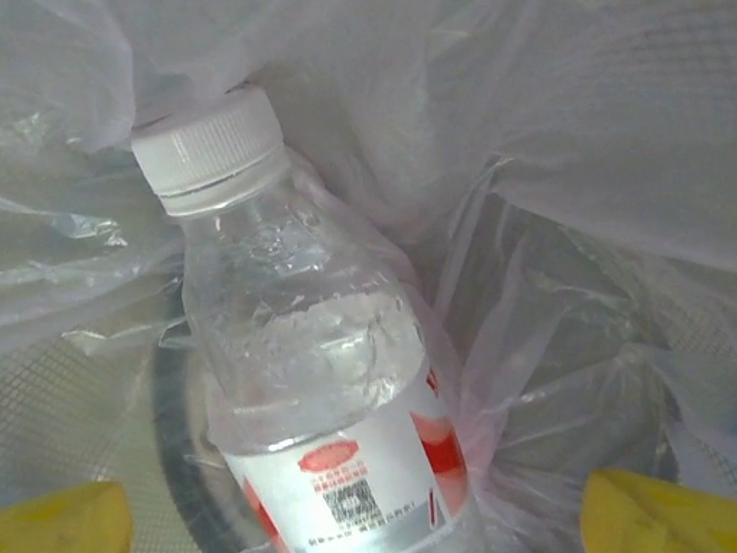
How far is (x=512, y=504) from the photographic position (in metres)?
0.227

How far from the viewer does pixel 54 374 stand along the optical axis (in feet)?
0.881

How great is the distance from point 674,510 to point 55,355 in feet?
0.897

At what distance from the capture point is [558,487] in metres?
0.223

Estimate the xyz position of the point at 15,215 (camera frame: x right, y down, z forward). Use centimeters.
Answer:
(-17.2, -2.9, 26.4)

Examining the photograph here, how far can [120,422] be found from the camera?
266 mm

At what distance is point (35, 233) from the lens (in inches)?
10.38

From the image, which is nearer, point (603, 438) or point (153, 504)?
point (603, 438)

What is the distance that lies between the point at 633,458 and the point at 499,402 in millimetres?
54

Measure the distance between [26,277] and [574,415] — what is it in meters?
0.257

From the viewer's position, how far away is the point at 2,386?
0.272m

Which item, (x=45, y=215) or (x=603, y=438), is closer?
(x=603, y=438)

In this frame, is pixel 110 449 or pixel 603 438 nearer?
pixel 603 438

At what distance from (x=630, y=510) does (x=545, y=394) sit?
0.485ft

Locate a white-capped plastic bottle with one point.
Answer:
(312,413)

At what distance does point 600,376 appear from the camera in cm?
21.9

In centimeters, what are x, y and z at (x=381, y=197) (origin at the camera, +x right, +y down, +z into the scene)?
(0.5, -3.3, 23.6)

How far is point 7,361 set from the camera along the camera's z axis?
10.69 inches
